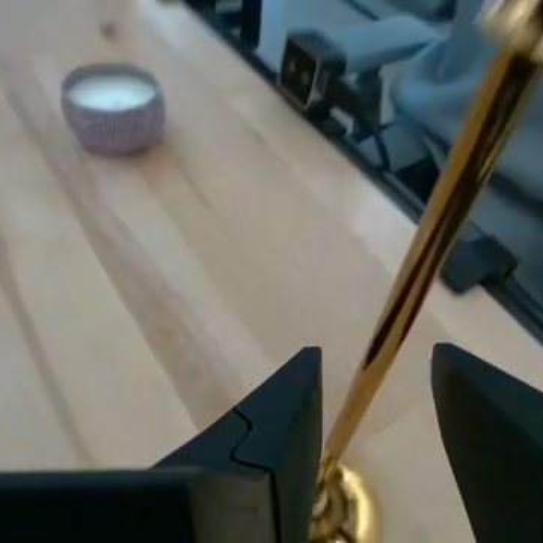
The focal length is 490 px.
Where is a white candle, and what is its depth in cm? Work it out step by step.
Position in the image: (104, 91)
Edge pixels: (68, 92), (154, 92)
Size in the image = 154 - 68 = 86 px
Physical size ~ 5.2 cm
Distance from the camera = focal length * physical size / size in the image = 490 * 5.2 / 86 = 29.6 cm
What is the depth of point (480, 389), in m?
0.080
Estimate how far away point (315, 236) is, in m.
0.306
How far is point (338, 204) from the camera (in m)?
0.330
